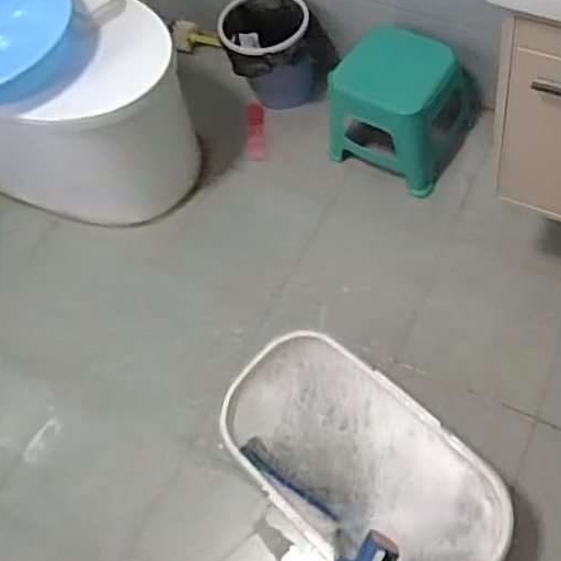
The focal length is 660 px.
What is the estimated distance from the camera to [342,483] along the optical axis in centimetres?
111.9

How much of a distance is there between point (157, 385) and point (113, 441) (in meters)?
0.12

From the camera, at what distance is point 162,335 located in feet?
4.68

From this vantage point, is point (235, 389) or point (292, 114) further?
point (292, 114)

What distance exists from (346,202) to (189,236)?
353 millimetres

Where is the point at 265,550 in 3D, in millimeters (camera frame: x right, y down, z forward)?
(-9, 435, 1228)

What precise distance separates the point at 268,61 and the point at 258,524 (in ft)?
2.98

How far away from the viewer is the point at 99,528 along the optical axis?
132.8 cm

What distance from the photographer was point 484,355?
1276 mm

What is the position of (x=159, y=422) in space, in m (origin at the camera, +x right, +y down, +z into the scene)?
(-0.205, 0.246, 1.361)

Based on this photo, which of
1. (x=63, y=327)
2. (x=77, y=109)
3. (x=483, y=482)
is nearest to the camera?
(x=483, y=482)

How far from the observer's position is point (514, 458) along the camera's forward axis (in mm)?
1189

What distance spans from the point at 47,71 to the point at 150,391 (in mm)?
613

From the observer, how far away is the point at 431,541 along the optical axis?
106.2 cm

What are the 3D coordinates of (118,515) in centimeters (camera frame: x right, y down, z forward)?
(-25.8, 38.9, 132.3)

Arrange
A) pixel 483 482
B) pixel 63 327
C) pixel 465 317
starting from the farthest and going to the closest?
1. pixel 63 327
2. pixel 465 317
3. pixel 483 482

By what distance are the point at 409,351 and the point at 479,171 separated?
435 mm

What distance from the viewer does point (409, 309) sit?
1364 mm

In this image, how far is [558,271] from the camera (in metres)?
1.27

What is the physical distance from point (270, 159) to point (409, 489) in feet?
2.71

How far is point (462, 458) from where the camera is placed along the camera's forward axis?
1080 millimetres

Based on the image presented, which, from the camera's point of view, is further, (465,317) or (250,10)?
(250,10)
